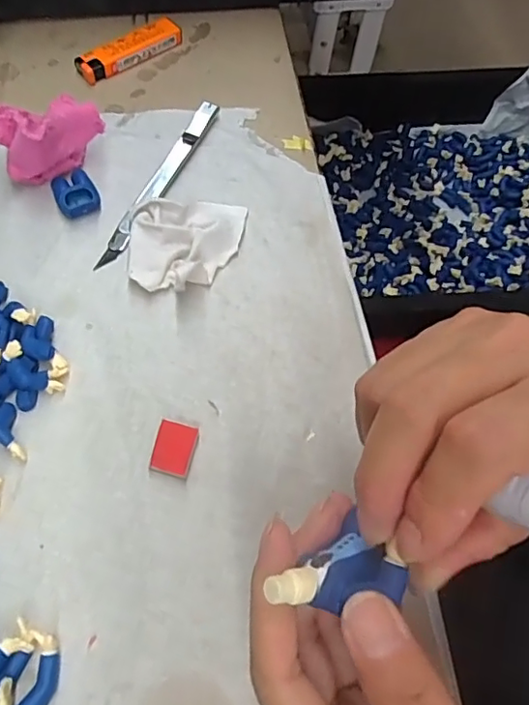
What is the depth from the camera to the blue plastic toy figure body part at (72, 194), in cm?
32.4
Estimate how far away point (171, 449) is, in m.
0.24
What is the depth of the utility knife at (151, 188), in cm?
33.1
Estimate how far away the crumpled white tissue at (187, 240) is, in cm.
30.1
